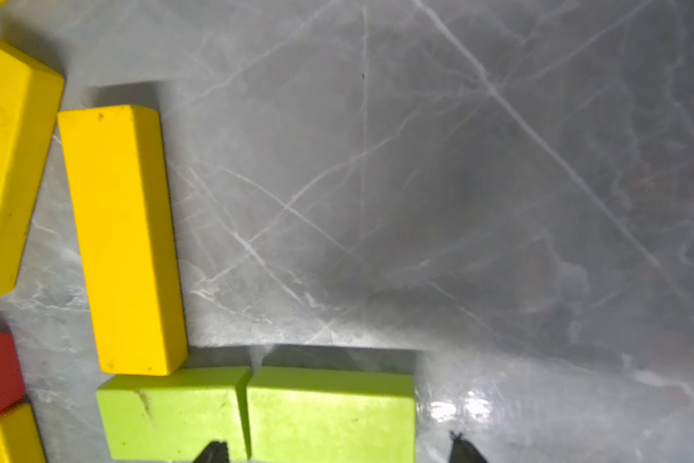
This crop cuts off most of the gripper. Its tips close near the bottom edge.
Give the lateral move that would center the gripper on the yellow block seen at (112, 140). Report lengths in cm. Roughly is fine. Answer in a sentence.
The side-to-side move that centers the gripper on the yellow block seen at (112, 140) is 7 cm left.
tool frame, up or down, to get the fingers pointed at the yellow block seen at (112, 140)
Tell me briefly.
Move the gripper up.
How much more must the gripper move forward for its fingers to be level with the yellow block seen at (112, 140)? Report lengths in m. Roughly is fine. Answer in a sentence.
Projected onto the approach axis, the distance from the fingertips to the yellow block seen at (112, 140) comes to 0.06 m.
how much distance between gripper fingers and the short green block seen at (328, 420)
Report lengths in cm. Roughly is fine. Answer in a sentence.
The distance separating the short green block seen at (328, 420) from the fingertips is 3 cm.
